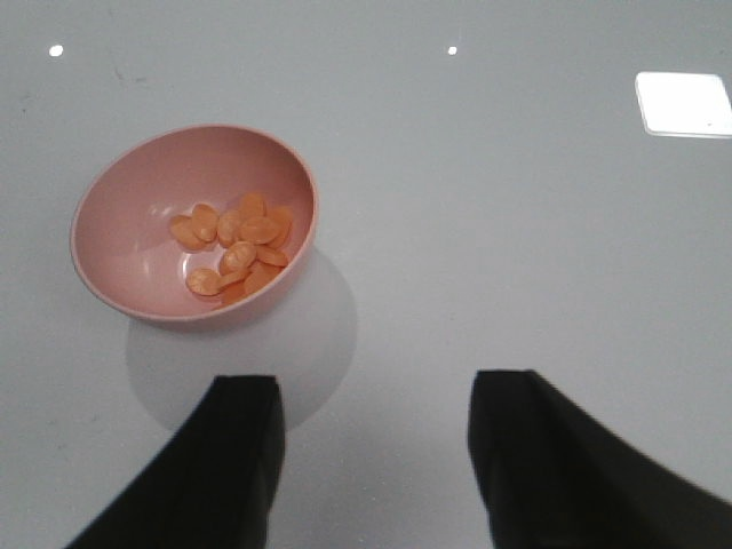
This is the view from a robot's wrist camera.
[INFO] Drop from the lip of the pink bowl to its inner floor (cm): 5.1
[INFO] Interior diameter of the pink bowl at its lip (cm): 13.0
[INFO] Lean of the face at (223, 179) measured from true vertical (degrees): 29
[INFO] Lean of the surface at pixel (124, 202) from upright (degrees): 29
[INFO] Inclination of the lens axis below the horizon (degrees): 59
